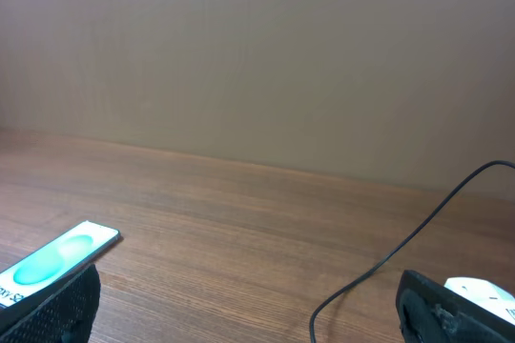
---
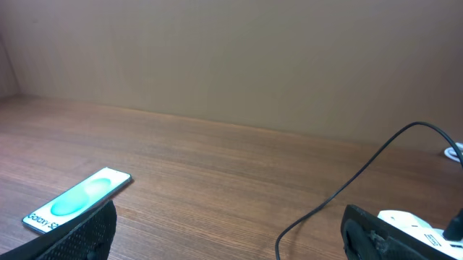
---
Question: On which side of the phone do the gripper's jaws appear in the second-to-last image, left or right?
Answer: right

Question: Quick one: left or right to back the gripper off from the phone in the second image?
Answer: right

